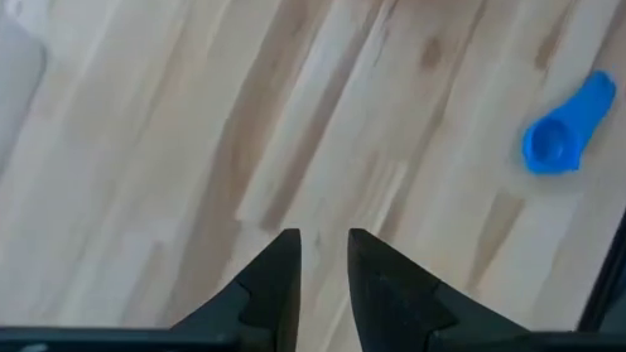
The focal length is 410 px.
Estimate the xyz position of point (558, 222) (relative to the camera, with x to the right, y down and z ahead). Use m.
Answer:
(0.247, 0.047, 0.423)

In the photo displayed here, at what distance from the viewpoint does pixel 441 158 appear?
40.6cm

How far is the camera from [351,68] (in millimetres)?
394

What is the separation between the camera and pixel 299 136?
38.7cm

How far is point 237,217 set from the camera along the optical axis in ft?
1.242

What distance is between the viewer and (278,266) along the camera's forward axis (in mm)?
81

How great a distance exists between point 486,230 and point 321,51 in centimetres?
23.9

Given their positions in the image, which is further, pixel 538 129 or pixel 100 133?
pixel 538 129

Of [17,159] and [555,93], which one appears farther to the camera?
[555,93]

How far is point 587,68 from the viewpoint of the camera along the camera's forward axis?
0.429 metres

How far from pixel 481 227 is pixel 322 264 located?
0.162 m

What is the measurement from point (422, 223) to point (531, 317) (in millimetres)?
149

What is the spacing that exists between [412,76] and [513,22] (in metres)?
0.120

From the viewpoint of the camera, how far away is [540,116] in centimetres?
42.1

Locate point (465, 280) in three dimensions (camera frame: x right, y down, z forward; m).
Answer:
(0.149, 0.103, 0.409)

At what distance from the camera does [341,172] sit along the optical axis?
392 mm

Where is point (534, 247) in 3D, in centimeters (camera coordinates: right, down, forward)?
(22.2, 7.2, 42.0)

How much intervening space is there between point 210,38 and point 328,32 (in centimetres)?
11.2

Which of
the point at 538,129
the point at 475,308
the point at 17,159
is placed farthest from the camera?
the point at 538,129

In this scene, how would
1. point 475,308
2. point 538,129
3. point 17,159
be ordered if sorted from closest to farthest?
point 475,308, point 17,159, point 538,129

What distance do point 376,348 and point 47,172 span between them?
0.372 m

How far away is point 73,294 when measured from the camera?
1.173 feet

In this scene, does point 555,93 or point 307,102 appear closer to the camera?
point 307,102
